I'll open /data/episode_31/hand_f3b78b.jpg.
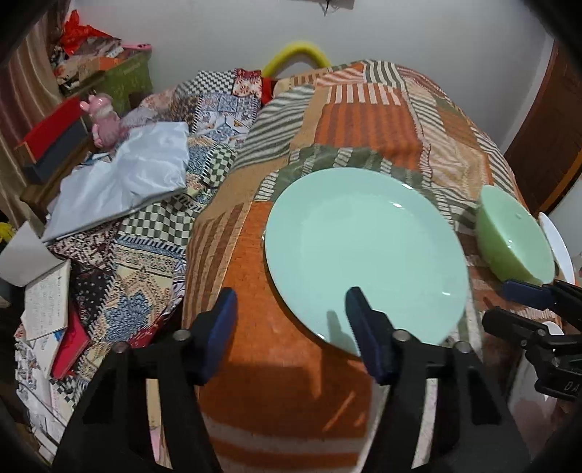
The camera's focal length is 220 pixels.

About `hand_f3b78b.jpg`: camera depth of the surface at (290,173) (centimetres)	23.7
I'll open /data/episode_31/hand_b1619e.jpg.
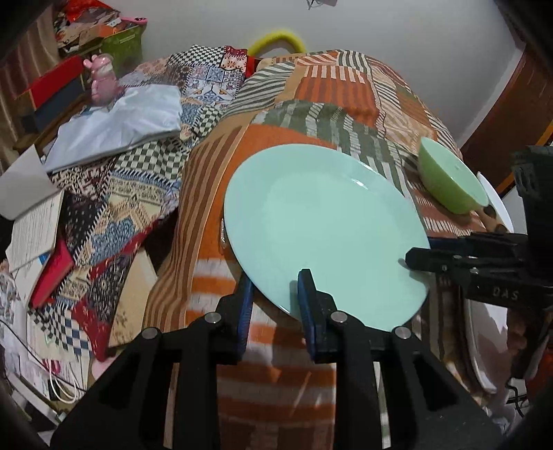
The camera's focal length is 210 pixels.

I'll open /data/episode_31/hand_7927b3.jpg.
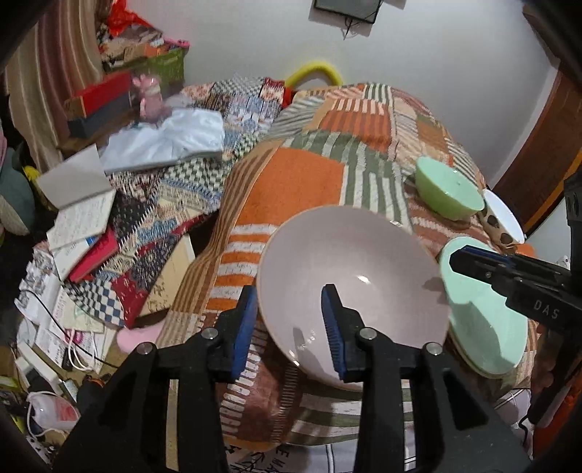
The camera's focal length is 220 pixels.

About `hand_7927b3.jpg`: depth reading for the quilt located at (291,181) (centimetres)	29.2
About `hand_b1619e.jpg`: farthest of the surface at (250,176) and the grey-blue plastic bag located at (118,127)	grey-blue plastic bag located at (118,127)
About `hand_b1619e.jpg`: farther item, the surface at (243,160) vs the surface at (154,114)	surface at (154,114)
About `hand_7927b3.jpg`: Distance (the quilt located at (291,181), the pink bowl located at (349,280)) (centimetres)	16.0
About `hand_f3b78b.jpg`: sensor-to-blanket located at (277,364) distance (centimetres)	12.1
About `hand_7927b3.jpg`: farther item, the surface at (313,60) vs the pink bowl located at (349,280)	surface at (313,60)
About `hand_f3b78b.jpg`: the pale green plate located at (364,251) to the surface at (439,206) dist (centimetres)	12.8
